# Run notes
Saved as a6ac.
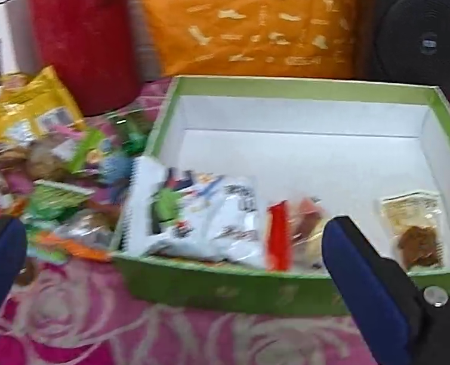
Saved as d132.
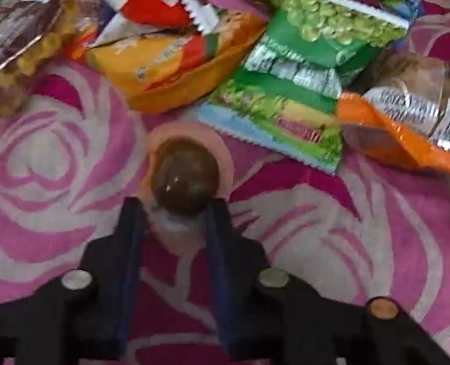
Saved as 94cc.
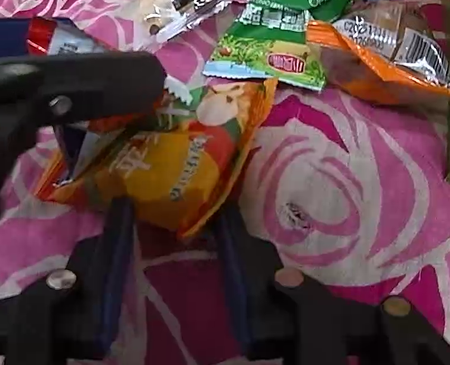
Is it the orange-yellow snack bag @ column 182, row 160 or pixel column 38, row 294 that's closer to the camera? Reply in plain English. Pixel column 38, row 294, it seems.
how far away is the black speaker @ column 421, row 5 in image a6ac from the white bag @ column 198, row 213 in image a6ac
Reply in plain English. Estimated: 28.8 cm.
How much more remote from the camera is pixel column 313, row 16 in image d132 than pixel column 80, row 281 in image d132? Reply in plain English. About 4.3 cm.
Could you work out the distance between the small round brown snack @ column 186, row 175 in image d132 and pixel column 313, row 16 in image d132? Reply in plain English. My estimate is 7.2 cm.
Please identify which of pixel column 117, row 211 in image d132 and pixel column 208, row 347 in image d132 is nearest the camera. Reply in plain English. Closer: pixel column 208, row 347 in image d132
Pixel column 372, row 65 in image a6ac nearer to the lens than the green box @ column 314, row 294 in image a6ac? no
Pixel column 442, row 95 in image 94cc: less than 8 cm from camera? no
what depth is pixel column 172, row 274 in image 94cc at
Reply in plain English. Somewhere near 12.5 cm.
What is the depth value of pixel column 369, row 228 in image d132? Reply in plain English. The depth is 12.5 cm.
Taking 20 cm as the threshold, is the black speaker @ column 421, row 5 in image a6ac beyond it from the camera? yes
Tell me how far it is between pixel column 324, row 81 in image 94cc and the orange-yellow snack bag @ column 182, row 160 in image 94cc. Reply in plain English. About 7.1 cm, straight-line.
